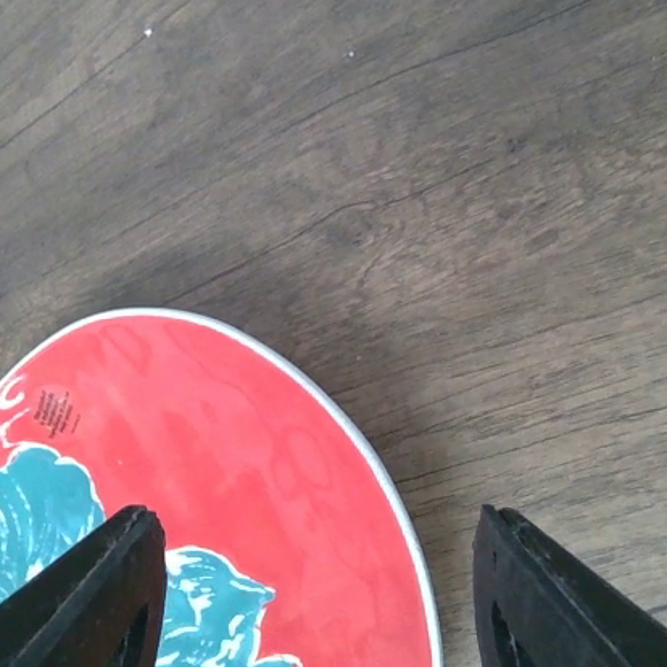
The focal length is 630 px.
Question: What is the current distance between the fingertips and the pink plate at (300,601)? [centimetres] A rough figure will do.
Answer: 13 centimetres

